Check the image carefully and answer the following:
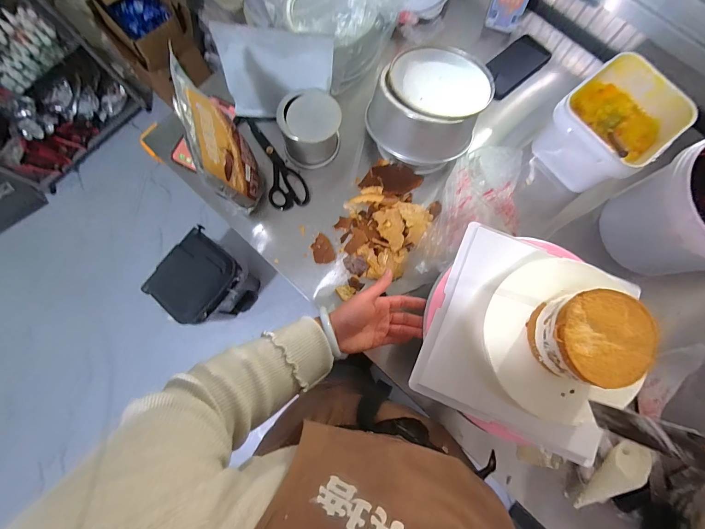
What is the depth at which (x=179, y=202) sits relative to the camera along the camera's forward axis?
1472 millimetres

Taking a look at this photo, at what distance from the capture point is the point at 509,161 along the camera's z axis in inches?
25.15

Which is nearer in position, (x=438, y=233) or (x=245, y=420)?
(x=245, y=420)

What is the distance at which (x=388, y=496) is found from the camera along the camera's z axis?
0.901 feet

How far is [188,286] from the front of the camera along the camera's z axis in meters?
1.07

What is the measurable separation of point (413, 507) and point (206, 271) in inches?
37.56

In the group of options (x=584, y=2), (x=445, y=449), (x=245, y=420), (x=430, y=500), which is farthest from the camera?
(x=584, y=2)

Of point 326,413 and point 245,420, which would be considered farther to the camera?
point 326,413

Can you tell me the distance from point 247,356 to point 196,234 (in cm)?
79.6

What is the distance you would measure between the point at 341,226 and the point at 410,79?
28.4 cm

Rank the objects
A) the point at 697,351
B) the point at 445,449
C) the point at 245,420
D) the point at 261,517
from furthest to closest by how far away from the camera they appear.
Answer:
the point at 697,351 > the point at 445,449 > the point at 245,420 > the point at 261,517

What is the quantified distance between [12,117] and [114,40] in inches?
19.19

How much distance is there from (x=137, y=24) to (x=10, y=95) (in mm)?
514

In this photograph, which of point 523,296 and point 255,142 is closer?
point 523,296

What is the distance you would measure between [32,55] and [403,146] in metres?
1.31

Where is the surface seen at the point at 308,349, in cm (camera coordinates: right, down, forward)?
(-5.9, 11.1, 44.8)

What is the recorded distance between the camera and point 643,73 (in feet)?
1.91

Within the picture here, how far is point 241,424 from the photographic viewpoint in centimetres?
39.7

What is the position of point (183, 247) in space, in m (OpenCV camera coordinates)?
(-0.548, -0.054, 1.100)

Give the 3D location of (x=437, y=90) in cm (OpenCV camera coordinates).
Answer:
(14.4, -29.7, 57.9)

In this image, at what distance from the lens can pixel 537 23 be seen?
0.78 meters

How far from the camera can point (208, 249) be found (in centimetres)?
107.4

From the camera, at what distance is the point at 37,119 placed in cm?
126.6
